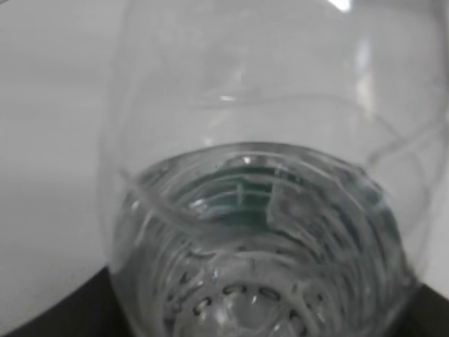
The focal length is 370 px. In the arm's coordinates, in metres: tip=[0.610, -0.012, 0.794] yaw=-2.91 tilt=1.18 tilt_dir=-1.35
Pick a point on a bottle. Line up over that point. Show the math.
Bottle: pixel (279, 179)
Where the gripper would land: (245, 317)
Offset right in the image ≈ 0.017 m
Offset up in the image ≈ 0.063 m
Image right, in the arm's axes = (cos(yaw), sin(yaw)) = (cos(-2.91), sin(-2.91)) = (-0.973, -0.230)
Image up, in the arm's axes = (-sin(yaw), cos(yaw)) = (0.230, -0.973)
Move = offset right · image right + offset up · image up = 0.017 · (-0.973, -0.230) + 0.063 · (0.230, -0.973) = (-0.002, -0.065) m
Target = tip + move = (0.610, -0.012) + (-0.002, -0.065) = (0.608, -0.077) m
Length of the move = √((-0.002)² + (-0.065)²) = 0.065 m
Lined up to begin with (within 0.02 m)? 0.065 ≥ 0.02, so no
